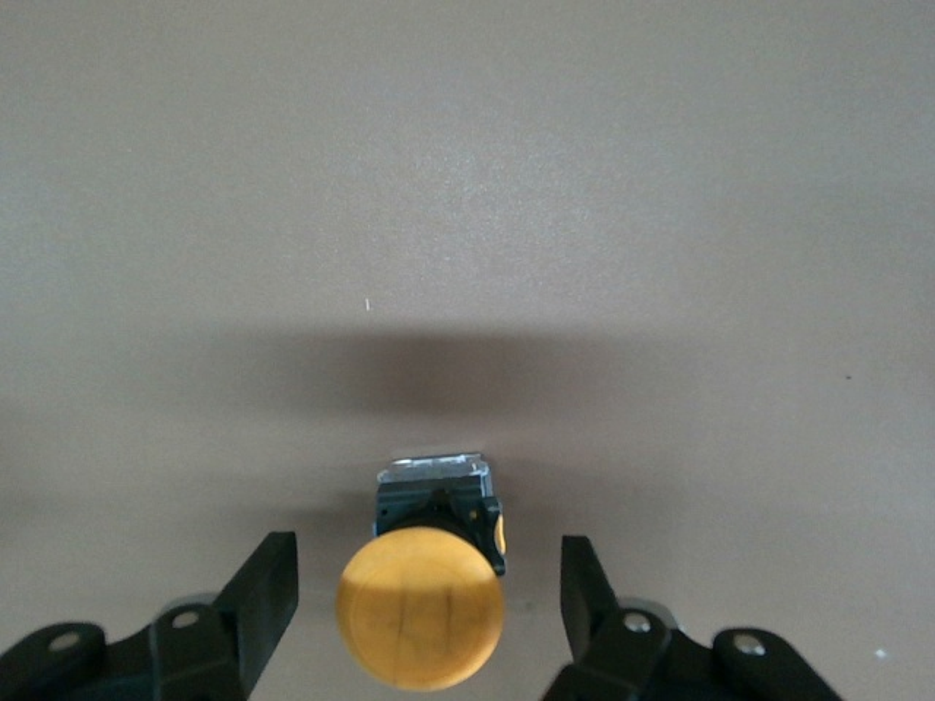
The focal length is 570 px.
Are my fingertips within 9 cm of the yellow button @ column 421, row 608? Write 1 for yes and 0 for no.
=> 1
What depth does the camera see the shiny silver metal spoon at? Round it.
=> I don't see any shiny silver metal spoon in this image.
